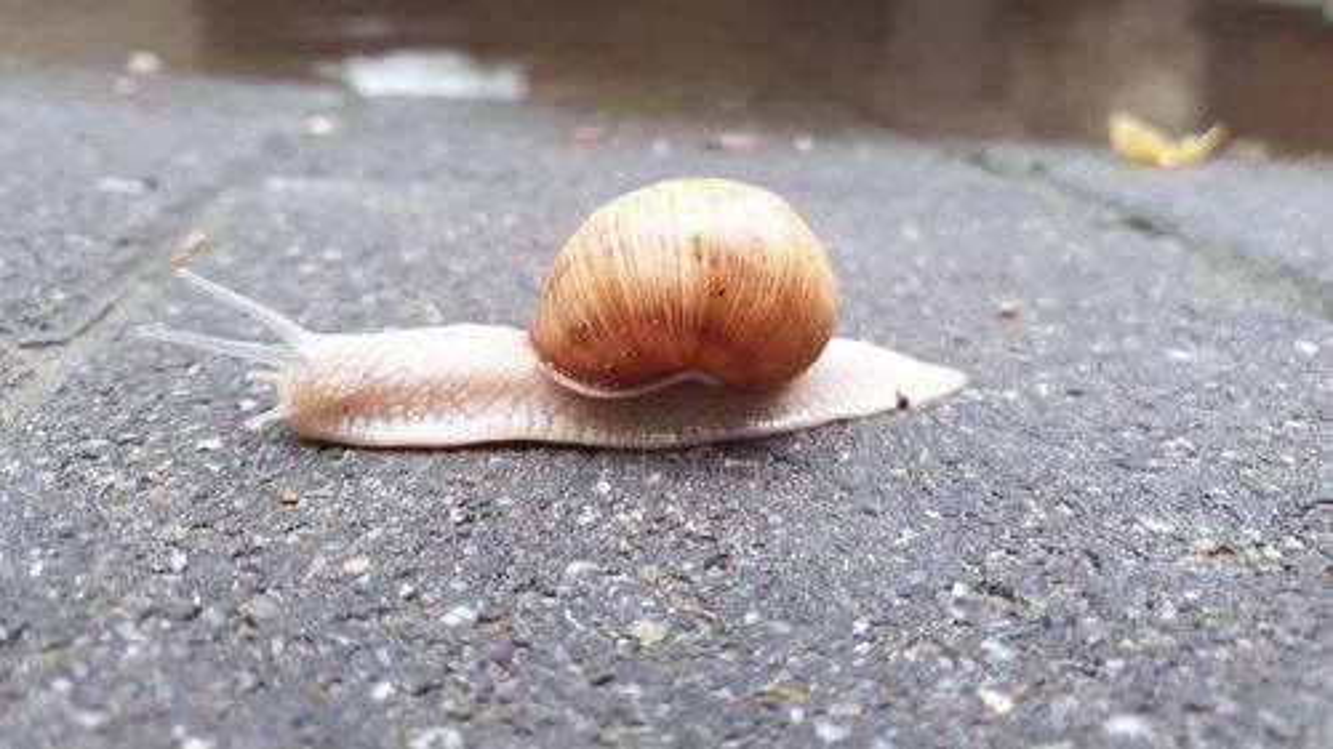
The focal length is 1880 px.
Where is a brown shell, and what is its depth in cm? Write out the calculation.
Location: (686, 291)
Edge pixels: (534, 318), (830, 270)
Size in the image = √((830 − 534)² + (318 − 270)²) = 300 px
Real size ≈ 3.8 cm
Distance = focal length × real size / size in the image = 1880 × 3.8 / 300 = 23.8 cm
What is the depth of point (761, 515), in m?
0.224
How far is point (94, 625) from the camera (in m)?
0.197
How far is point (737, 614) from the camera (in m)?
0.206
